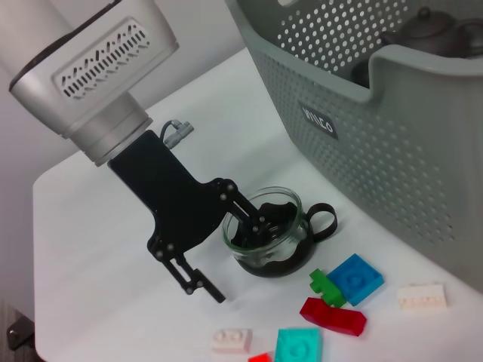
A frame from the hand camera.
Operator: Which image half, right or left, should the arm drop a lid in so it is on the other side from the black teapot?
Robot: left
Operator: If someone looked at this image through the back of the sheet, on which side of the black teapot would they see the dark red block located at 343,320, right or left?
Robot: right
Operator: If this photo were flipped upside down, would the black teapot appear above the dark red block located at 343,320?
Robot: no
